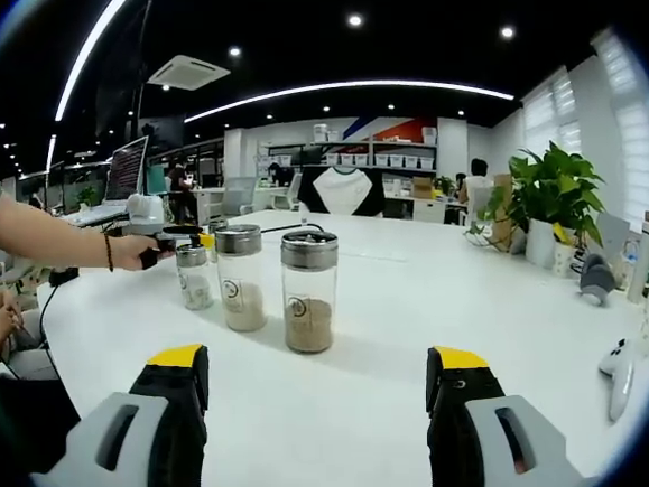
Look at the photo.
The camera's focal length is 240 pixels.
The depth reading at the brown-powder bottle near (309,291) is 0.21 m.
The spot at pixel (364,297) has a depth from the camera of 0.36 m.
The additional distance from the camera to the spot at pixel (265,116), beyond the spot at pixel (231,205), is 2.33 m.
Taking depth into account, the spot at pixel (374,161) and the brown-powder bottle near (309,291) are 4.98 m apart.
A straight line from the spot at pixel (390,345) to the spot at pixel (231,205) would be 2.84 m long.
